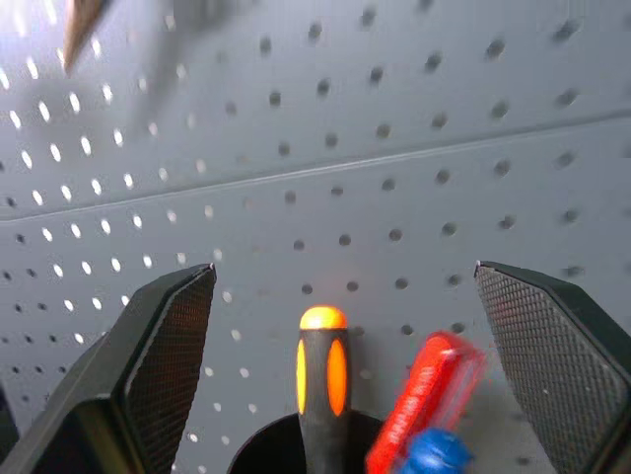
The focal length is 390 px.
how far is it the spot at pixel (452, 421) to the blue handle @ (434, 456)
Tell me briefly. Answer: I get 0.020 m.
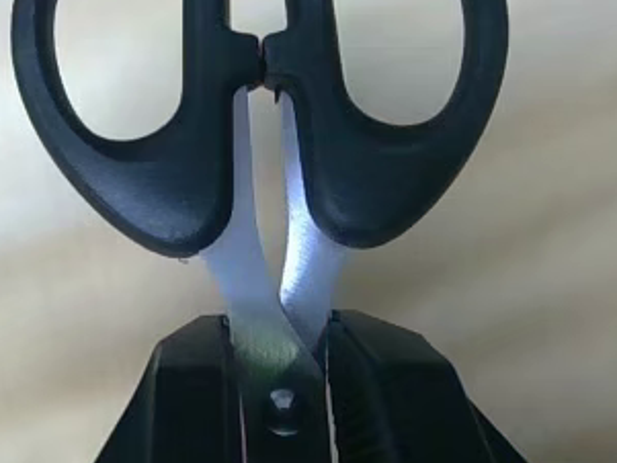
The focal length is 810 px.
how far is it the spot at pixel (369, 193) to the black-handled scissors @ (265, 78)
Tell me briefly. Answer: I get 0.018 m.
